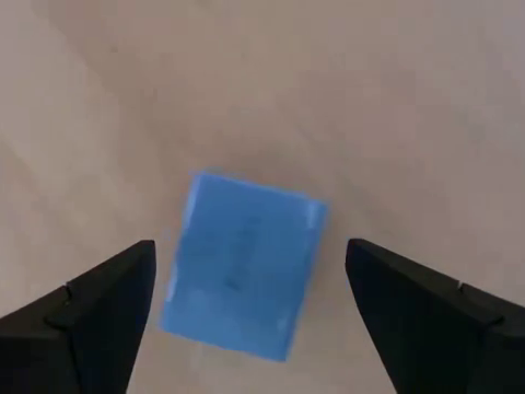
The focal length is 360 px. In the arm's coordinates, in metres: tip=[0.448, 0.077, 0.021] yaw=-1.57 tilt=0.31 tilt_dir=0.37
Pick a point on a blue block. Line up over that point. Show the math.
Blue block: pixel (245, 263)
Spot straight below the gripper: (256, 254)
Error right in the picture ~ -0.004 m
Error up in the picture ~ -0.003 m
Picture right, in the arm's axes = (cos(yaw), sin(yaw)) = (cos(-1.57), sin(-1.57)) = (0.001, -1.000)
Picture up, in the arm's axes = (-sin(yaw), cos(yaw)) = (1.000, 0.001)
Move = error right * picture right + error up * picture up = -0.004 * (0.001, -1.000) + (-0.003) * (1.000, 0.001) = (-0.003, 0.004) m
New position = tip + move = (0.448, 0.077) + (-0.003, 0.004) = (0.445, 0.081) m
Length of the move = sqrt((-0.003)**2 + 0.004**2) = 0.005 m
Lined up already (within 0.02 m)? 0.005 < 0.02, so yes
